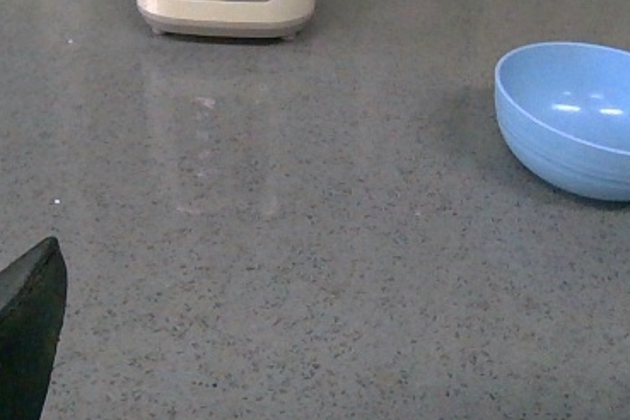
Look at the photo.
fingertip-to-blue bowl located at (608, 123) distance (centimetres): 41
